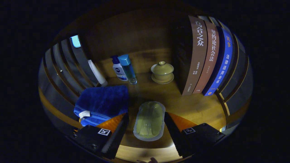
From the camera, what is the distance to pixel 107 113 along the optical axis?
151mm

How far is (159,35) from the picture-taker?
0.210 metres

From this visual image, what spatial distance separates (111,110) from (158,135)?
0.439ft

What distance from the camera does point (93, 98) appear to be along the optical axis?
0.611 ft

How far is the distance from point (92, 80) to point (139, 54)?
0.258m

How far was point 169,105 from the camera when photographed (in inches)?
8.10

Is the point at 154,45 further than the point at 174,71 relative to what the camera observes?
No

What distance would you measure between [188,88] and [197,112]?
0.299 feet

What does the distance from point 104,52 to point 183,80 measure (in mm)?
339

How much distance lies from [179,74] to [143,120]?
0.661 ft

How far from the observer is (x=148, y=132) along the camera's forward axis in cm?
12.7

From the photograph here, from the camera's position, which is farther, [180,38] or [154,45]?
[154,45]

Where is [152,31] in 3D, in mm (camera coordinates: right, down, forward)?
(20, -217, 200)

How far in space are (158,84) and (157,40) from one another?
0.189 m

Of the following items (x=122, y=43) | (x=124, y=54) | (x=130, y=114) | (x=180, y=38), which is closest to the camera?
(x=180, y=38)

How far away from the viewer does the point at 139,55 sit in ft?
0.917

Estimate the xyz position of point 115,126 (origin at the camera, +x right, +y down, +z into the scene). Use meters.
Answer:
(-0.047, 0.072, 0.088)

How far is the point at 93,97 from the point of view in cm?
18.9

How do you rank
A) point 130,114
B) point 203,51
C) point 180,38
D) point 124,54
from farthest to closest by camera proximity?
point 124,54 → point 130,114 → point 180,38 → point 203,51

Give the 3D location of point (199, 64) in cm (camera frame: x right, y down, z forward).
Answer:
(12.2, -5.2, 13.2)

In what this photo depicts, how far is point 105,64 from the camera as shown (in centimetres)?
31.3

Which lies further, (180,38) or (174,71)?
(174,71)

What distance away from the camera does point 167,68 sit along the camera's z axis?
0.774 ft
